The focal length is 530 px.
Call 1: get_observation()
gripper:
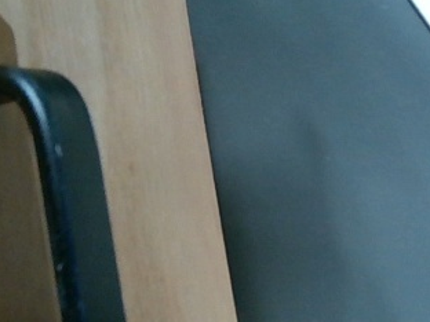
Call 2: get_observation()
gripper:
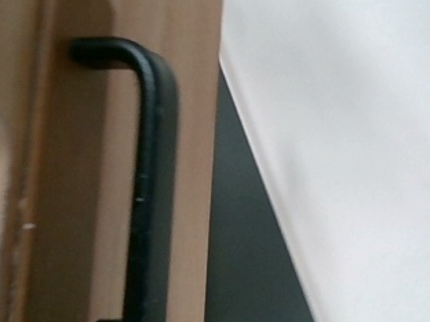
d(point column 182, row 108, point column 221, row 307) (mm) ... 248
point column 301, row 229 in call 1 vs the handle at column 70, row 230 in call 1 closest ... handle at column 70, row 230 in call 1
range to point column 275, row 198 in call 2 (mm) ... 413
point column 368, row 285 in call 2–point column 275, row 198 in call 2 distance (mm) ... 97
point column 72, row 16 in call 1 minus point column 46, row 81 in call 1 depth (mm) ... 60
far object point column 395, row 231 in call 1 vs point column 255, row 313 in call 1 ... point column 255, row 313 in call 1
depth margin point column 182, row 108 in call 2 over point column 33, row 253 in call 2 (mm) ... 70
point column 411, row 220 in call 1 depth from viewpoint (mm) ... 348
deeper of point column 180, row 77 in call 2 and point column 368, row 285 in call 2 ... point column 368, row 285 in call 2
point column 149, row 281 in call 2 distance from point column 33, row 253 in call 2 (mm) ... 33
